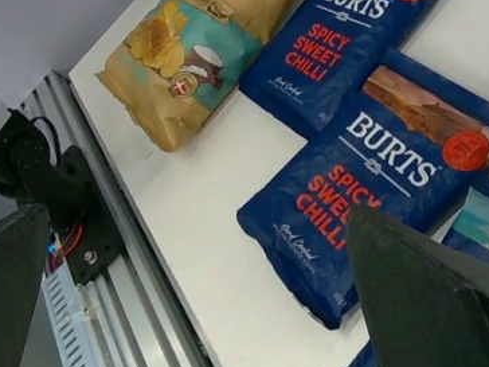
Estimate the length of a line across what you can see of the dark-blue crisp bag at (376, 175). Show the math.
True span: about 19.1 cm
Endpoints: (277, 272), (465, 90)
Span in the image = sqrt((465 - 277)^2 + (272 - 90)^2) = 262 px
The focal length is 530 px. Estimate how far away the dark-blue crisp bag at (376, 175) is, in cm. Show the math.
Depth = focal length * true span / span in the image = 530 * 19.1 / 262 = 38.6 cm
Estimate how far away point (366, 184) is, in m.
0.383
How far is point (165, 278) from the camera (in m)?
0.505
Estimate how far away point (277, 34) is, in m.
0.528
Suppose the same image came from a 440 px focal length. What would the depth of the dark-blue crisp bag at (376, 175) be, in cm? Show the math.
Depth = focal length * true span / span in the image = 440 * 19.1 / 262 = 32.1 cm
